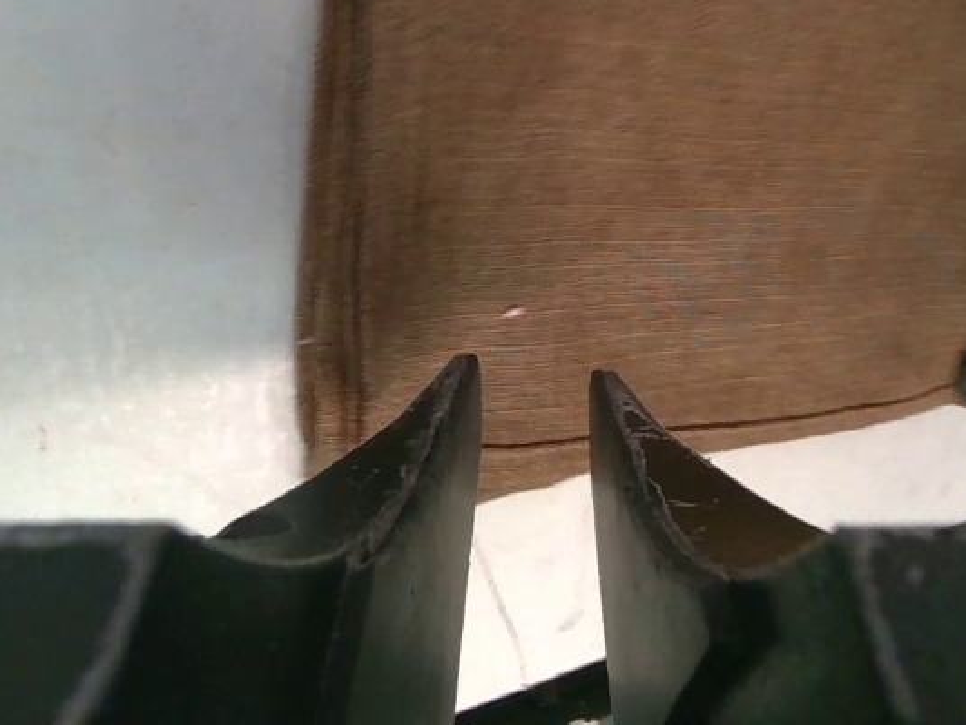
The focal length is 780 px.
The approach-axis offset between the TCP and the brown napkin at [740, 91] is 6.1 cm.
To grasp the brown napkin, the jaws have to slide right.
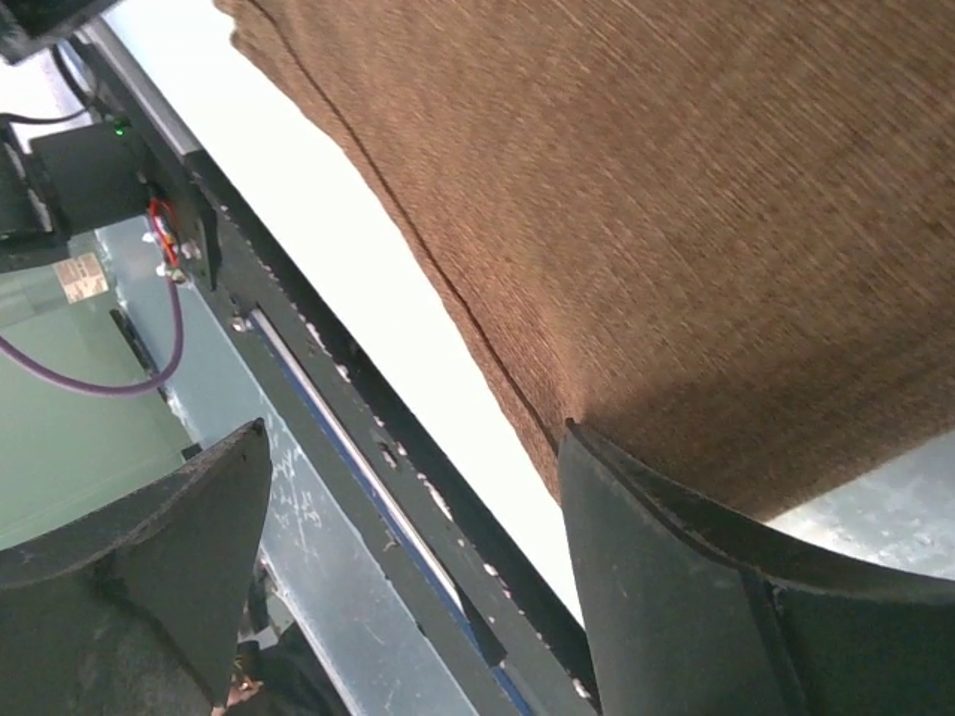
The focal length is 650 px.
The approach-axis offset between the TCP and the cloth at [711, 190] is 1.1 cm.
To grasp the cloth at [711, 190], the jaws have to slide right.
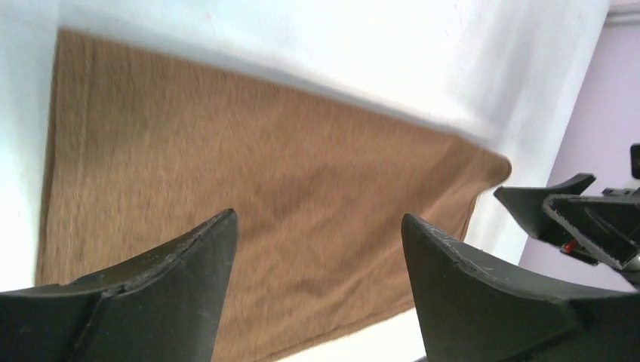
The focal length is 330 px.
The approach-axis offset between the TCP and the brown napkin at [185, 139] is 6.0 cm.
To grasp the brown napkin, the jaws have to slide left.
